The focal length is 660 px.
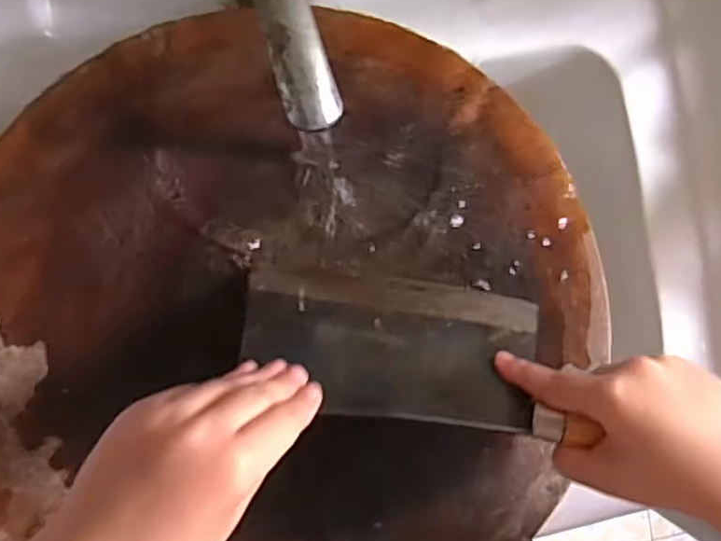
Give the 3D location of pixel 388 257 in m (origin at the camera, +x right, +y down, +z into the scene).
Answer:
(0.019, -0.008, 0.413)

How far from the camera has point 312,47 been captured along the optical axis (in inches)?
14.13

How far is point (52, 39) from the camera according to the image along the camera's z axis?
1.529 feet

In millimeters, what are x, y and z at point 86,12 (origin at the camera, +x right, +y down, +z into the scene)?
(-177, -170, 473)

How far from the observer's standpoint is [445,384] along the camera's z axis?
349mm

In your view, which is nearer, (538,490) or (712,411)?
(712,411)

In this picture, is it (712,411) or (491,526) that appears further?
(491,526)

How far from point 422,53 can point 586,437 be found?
10.34 inches

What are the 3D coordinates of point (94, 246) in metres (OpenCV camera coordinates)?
(-0.150, -0.013, 0.411)

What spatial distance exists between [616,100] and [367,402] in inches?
11.75

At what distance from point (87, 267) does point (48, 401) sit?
0.077 meters

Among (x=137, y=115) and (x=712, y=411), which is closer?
(x=712, y=411)

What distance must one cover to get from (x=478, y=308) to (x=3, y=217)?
27.6 centimetres

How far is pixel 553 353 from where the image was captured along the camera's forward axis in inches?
15.97

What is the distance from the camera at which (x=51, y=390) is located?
397 mm

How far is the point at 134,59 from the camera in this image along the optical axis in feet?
1.391

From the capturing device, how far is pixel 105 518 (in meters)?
0.263

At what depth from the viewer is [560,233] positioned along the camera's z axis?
415 mm

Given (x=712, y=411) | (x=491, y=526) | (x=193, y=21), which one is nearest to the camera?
(x=712, y=411)

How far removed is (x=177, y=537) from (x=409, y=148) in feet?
0.848

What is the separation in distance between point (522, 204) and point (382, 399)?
0.162 metres

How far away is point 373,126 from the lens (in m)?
0.424

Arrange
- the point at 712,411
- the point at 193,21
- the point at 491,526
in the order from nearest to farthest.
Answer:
the point at 712,411, the point at 491,526, the point at 193,21
